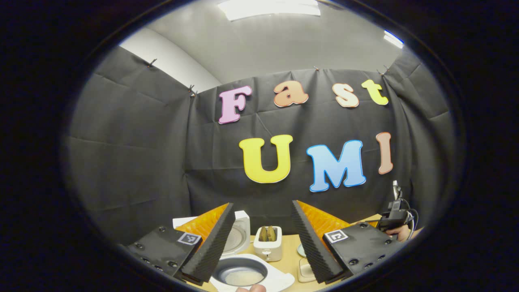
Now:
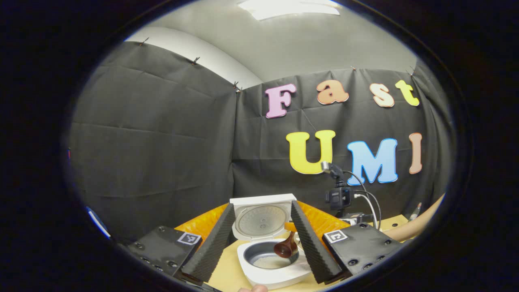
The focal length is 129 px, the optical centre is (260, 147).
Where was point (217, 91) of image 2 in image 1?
[169, 96]
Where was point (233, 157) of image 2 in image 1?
[186, 167]
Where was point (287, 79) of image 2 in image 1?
[244, 81]
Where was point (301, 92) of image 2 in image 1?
[257, 95]
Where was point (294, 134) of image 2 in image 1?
[248, 140]
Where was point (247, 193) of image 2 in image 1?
[204, 205]
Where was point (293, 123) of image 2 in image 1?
[247, 128]
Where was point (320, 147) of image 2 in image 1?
[276, 153]
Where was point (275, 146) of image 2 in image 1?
[228, 154]
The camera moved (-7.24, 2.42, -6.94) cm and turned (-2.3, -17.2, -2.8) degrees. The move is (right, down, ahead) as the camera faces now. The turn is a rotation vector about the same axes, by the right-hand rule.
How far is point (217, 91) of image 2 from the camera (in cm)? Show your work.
Same point in image 1: (169, 96)
Lens distortion: too large to triangulate
Depth ≈ 109.8 cm
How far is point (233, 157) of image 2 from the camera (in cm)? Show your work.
Same point in image 1: (186, 167)
Lens distortion: too large to triangulate
Depth ≈ 115.9 cm
